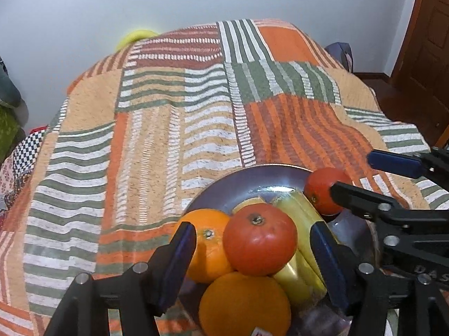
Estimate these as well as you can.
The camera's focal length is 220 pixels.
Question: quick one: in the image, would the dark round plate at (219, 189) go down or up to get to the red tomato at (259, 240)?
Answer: down

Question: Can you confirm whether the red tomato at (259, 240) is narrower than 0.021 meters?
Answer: no

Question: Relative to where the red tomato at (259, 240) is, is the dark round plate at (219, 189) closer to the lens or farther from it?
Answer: farther

